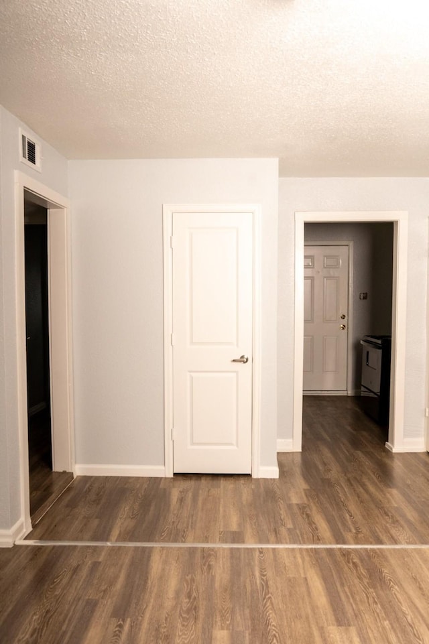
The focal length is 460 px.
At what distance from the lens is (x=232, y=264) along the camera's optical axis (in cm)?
354

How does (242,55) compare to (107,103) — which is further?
(107,103)

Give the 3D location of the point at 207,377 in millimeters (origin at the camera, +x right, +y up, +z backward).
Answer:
(-56, -442, -3625)

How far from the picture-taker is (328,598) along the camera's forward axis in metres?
2.17

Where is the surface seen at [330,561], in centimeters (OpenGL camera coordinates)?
(63, -130, -247)

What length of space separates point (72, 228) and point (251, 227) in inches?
55.1

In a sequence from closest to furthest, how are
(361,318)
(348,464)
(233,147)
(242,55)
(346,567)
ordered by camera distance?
(242,55)
(346,567)
(233,147)
(348,464)
(361,318)

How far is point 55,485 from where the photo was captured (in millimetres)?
3412

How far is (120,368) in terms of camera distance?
363 cm

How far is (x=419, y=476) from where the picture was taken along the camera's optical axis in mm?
3664

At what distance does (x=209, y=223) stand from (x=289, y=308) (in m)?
1.18

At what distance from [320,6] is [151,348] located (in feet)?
8.34

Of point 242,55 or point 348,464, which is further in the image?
point 348,464

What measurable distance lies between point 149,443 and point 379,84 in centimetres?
289

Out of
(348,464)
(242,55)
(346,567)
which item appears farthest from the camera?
(348,464)

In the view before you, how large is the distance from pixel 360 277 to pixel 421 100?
4.11 m

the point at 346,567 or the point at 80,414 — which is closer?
the point at 346,567

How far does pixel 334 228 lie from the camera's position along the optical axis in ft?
20.8

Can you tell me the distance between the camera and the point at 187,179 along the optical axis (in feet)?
11.6

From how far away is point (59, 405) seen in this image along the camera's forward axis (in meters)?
3.56

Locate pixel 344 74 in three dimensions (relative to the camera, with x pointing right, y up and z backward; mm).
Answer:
(614, 1171, -2162)

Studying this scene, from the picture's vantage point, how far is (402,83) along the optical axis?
2.25 metres

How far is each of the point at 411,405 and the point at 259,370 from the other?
1658 mm
